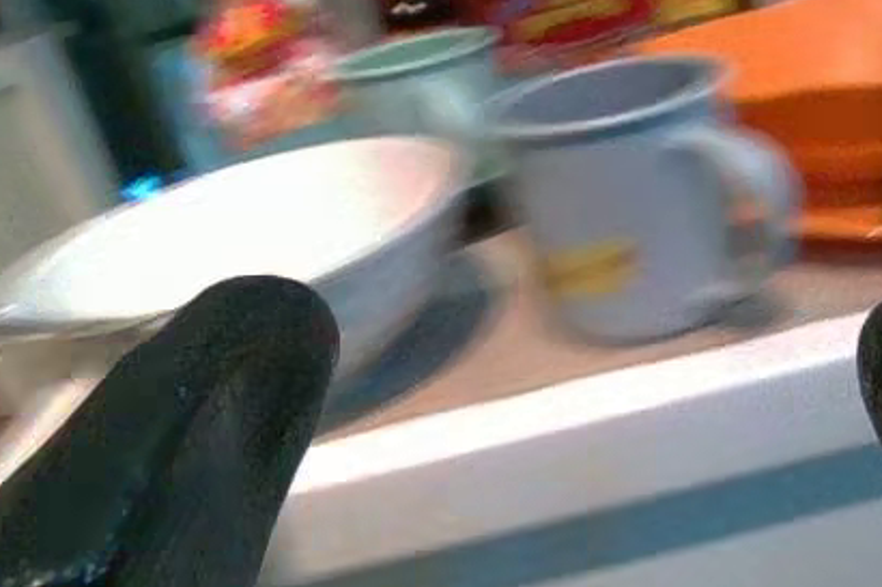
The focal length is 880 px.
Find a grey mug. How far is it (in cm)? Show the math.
Location: (635, 181)
Opposite edges: (529, 231), (779, 152)
Size in the image = sqrt((779 - 529)**2 + (231 - 152)**2) = 262 px
Physical size ~ 8.3 cm
Depth = focal length * physical size / size in the image = 880 * 8.3 / 262 = 27.9 cm
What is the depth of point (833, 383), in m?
0.259
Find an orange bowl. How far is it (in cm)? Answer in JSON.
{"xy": [874, 37], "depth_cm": 42.5}
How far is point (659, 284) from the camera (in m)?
0.278
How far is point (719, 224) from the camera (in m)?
0.269
